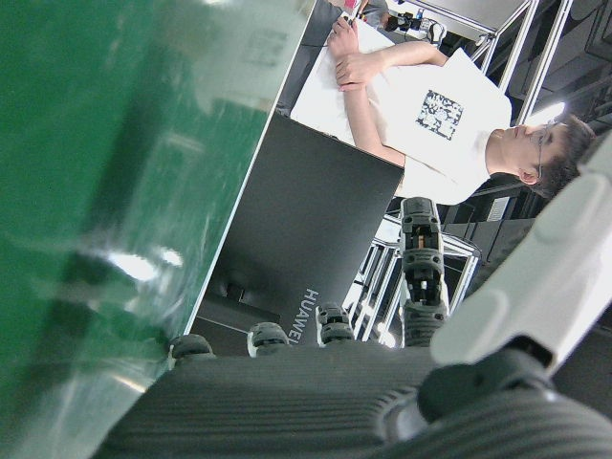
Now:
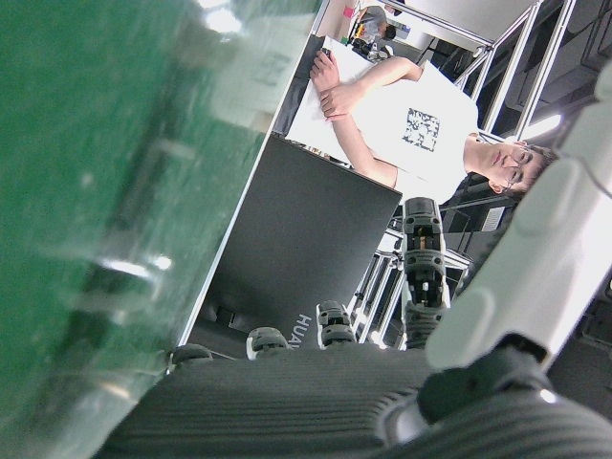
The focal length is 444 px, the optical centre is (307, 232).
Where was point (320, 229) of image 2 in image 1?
[325, 205]
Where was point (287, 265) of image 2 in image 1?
[293, 241]
